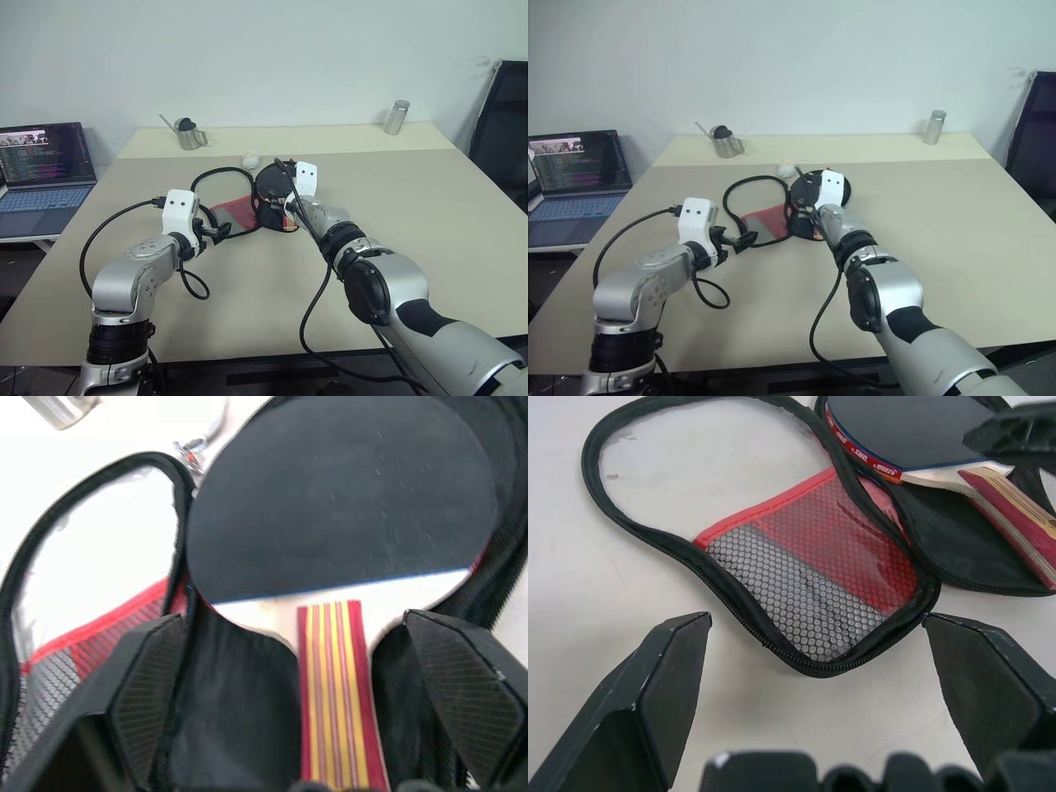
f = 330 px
### Do you think pixel (233, 700) or pixel (125, 463) is closer to the camera? Reply in plain English.
Pixel (233, 700), it seems.

### I want to know how far the table tennis paddle at pixel (343, 499) is from the camera. Reply in plain English.
The depth is 16 cm.

### How far would I have to move to get from the table tennis paddle at pixel (343, 499) to pixel (240, 454) in a straight line? Reply in plain English.
Best guess: 7 cm.

